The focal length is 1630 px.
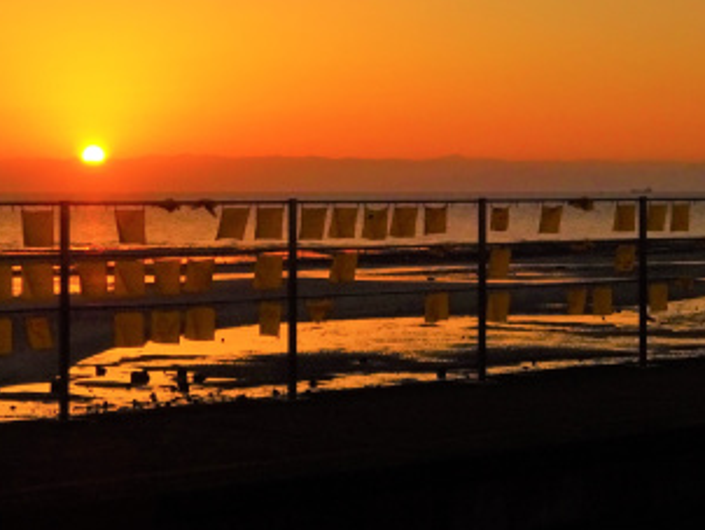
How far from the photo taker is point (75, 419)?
12981mm

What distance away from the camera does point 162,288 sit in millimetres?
13233

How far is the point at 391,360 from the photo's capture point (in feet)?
98.0

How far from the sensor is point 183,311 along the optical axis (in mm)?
13647

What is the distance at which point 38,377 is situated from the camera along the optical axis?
90.5 ft

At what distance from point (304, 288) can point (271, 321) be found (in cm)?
3675

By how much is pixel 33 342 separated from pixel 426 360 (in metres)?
17.6

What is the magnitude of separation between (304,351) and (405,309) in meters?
11.3

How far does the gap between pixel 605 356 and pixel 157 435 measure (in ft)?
61.1

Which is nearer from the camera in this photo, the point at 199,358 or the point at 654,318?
the point at 199,358

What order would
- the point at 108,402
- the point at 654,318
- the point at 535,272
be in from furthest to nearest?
the point at 535,272, the point at 654,318, the point at 108,402

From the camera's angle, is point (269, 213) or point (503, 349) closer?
point (269, 213)

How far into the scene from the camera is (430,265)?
67273 millimetres

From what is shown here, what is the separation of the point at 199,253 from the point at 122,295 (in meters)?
1.27

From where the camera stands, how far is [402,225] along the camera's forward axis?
1581cm

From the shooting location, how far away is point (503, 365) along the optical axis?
2839cm

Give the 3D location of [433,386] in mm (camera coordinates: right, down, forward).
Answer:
(751, 1130, 15243)

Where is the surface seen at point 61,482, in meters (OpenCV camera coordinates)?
(-1.80, 1.34, 10.17)

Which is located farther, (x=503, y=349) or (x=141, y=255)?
(x=503, y=349)

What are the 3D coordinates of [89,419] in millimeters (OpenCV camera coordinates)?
(-2064, 1210, 12894)

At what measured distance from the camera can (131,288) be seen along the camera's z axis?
13.5 metres

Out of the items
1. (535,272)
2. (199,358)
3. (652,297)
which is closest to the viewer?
(652,297)

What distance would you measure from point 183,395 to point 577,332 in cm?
1340
